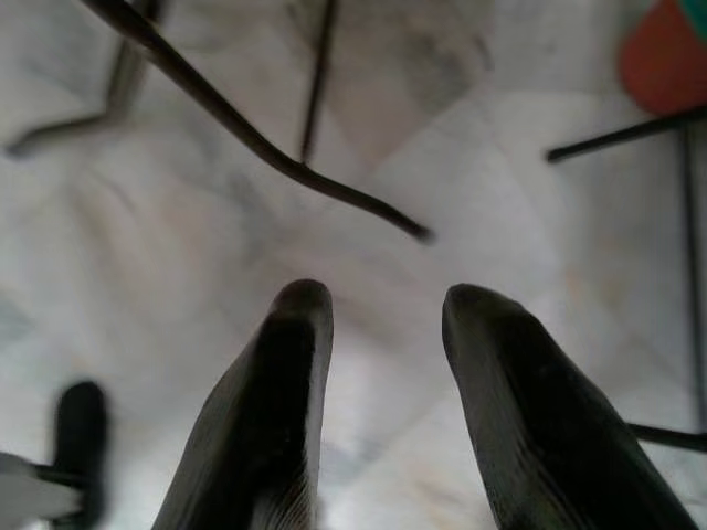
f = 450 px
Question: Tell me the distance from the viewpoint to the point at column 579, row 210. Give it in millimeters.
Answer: The point at column 579, row 210 sits about 815mm away.

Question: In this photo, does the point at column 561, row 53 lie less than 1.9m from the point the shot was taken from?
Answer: Yep.

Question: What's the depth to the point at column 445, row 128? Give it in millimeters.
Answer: Maybe 809mm.

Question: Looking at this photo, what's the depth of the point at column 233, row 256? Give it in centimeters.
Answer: Depth: 65.6cm.

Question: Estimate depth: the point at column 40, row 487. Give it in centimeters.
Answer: The point at column 40, row 487 sits about 48.5cm away.

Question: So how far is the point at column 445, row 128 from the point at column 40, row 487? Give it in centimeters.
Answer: It's about 77.6cm.

